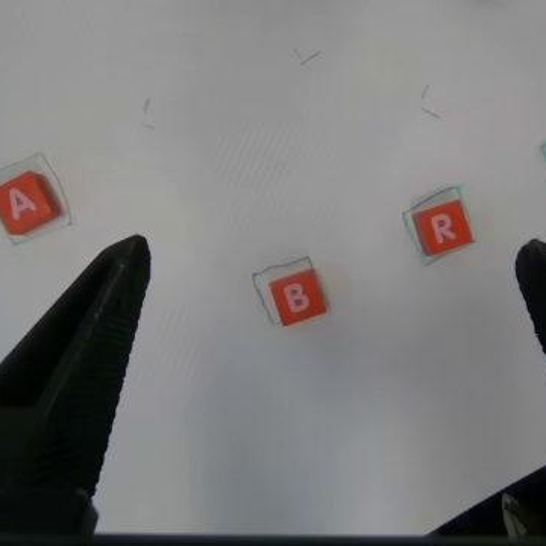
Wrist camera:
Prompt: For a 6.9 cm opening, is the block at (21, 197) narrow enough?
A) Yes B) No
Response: A)

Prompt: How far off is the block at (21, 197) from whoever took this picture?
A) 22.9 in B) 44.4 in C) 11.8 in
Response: C)

